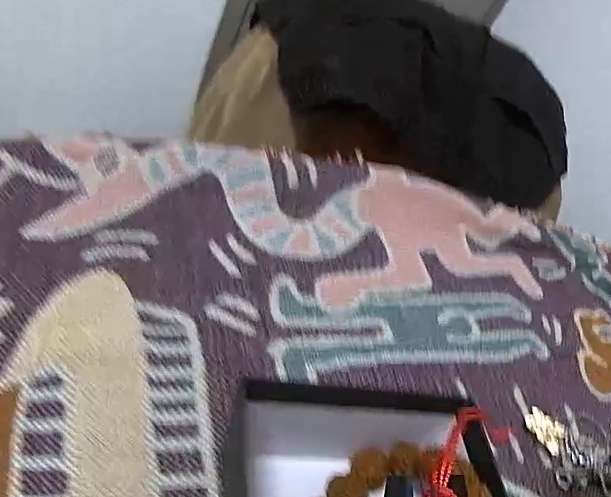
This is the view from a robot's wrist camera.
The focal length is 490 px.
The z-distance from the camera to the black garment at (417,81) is 59.3 centimetres.
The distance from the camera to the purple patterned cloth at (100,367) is 22.9 centimetres.
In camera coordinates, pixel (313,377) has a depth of 26.3 centimetres.
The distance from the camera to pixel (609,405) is 31.7 centimetres.
